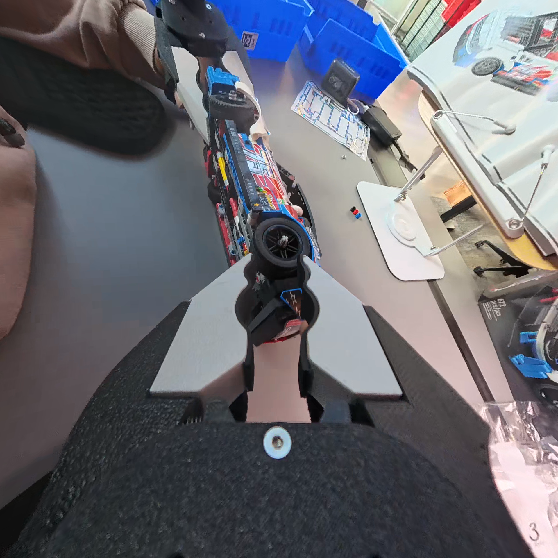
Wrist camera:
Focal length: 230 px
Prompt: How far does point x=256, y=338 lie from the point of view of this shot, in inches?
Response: Approx. 8.2 in.

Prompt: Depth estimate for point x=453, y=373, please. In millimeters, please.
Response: Approx. 383 mm.

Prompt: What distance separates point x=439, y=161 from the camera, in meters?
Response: Approx. 2.675 m.

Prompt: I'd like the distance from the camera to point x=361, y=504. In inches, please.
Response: Approx. 1.6 in.

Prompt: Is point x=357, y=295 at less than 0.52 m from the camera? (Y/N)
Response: Y.

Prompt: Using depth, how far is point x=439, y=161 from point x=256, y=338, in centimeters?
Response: Approx. 339.0 cm.

